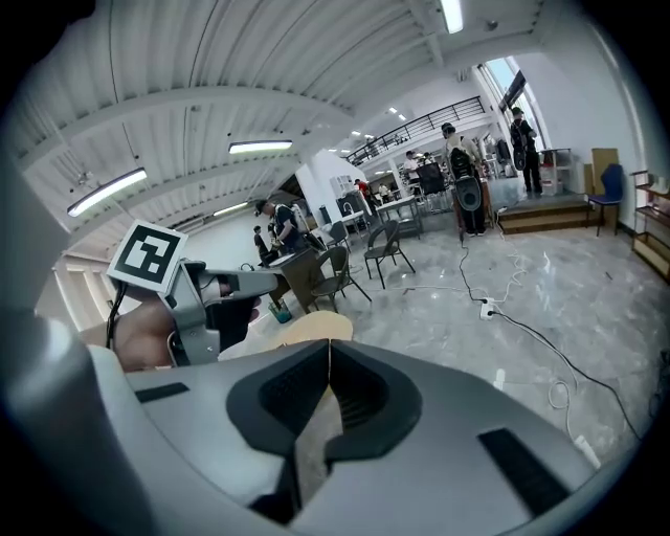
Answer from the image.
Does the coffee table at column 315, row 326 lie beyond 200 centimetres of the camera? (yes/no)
no
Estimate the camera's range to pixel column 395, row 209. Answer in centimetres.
313.9 centimetres
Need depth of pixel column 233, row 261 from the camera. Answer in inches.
185.2 inches
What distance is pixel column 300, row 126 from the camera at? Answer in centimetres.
246.3 centimetres
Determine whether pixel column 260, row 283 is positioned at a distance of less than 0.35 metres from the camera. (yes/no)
yes
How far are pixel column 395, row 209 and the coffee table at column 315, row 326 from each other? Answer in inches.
120.2 inches
